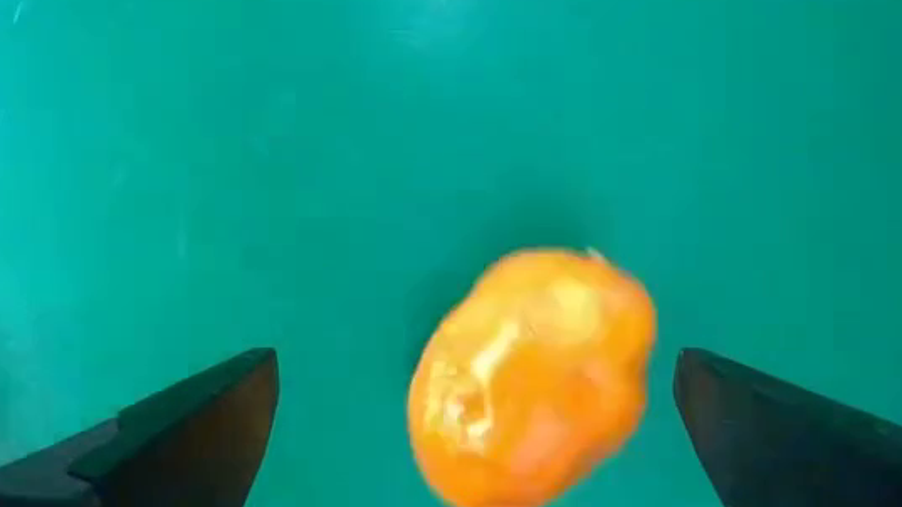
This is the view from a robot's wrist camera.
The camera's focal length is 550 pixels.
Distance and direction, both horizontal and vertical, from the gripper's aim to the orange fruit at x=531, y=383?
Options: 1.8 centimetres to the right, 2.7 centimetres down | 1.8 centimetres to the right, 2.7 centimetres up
1.8 centimetres to the right, 2.7 centimetres down
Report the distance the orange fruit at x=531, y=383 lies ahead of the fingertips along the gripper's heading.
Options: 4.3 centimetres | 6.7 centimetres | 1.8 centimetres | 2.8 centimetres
4.3 centimetres
